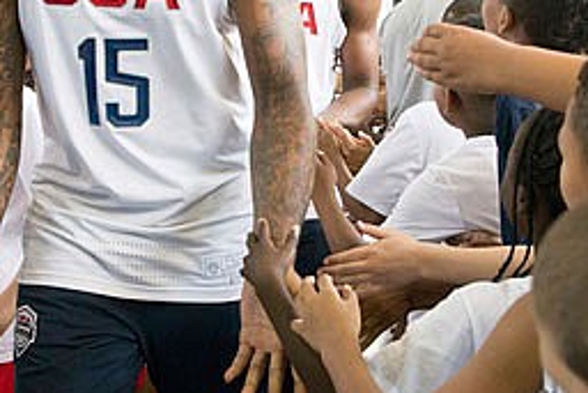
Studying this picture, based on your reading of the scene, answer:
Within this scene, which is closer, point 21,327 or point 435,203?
point 21,327

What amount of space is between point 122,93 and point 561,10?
879 mm

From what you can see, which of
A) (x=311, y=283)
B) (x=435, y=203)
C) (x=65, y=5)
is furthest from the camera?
(x=435, y=203)

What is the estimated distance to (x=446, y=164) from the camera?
9.25ft

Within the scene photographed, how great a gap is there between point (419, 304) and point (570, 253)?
3.76 feet

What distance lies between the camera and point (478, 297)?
6.43 ft

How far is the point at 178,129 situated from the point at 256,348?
1.47 feet

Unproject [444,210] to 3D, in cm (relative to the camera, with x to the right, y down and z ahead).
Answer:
(34, 3, 280)

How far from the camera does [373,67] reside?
3.97m

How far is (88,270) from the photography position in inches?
92.7

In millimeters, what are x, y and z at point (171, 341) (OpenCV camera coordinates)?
(-233, 275, 2363)

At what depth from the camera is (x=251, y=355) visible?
2.28 metres

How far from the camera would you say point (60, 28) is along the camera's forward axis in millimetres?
2358

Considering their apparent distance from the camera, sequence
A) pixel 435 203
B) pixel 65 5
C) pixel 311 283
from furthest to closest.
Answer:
pixel 435 203 → pixel 65 5 → pixel 311 283

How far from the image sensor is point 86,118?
7.82 feet

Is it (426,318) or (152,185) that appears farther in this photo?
(152,185)

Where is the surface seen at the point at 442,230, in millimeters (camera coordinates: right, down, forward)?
(340, 79, 2808)

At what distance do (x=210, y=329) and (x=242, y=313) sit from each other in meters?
0.08

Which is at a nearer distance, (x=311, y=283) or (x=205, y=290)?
(x=311, y=283)

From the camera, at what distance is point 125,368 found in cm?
235

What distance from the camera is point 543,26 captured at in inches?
95.4

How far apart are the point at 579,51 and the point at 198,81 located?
776mm

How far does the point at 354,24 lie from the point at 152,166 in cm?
176
